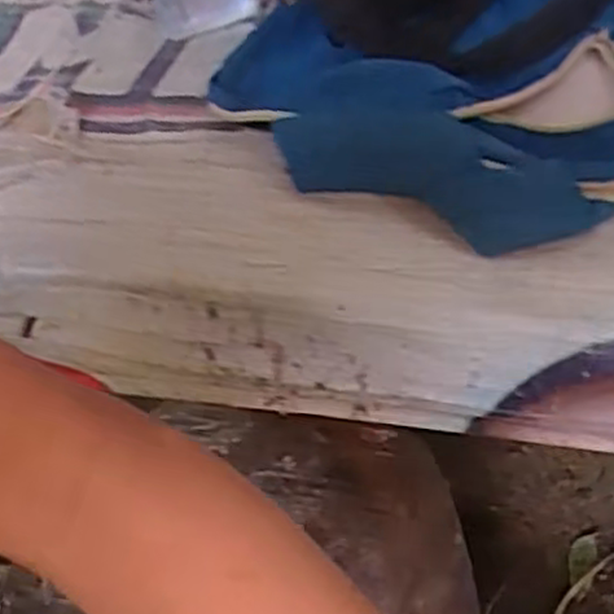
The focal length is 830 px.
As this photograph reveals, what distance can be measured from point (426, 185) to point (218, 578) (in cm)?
35.6

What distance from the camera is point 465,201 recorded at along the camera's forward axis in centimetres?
55.6

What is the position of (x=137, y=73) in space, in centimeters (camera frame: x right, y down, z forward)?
(-14.4, -20.0, 73.4)

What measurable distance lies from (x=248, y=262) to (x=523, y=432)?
217 mm

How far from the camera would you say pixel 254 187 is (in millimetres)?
597

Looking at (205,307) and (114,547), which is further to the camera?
(205,307)

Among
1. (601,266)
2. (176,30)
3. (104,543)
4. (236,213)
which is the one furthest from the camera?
(176,30)

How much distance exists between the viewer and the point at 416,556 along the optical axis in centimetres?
63.1

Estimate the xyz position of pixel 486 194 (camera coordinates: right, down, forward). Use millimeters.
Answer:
(120, -74, 551)

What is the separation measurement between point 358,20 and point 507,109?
0.180m

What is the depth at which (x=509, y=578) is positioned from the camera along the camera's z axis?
2.484 feet

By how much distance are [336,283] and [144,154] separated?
0.682 feet

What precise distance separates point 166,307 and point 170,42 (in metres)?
0.350

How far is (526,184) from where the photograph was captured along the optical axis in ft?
1.795

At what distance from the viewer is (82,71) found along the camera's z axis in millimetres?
727

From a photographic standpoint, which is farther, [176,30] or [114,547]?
[176,30]

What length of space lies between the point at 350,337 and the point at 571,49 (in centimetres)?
31.3

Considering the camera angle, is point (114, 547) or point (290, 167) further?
point (290, 167)

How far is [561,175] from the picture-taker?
1.794 ft

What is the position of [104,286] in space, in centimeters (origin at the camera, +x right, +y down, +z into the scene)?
(-12.7, -1.2, 53.3)

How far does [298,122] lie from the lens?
0.613 metres

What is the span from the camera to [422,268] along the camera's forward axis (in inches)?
20.78

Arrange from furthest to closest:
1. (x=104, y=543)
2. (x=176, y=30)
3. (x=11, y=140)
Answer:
1. (x=176, y=30)
2. (x=11, y=140)
3. (x=104, y=543)
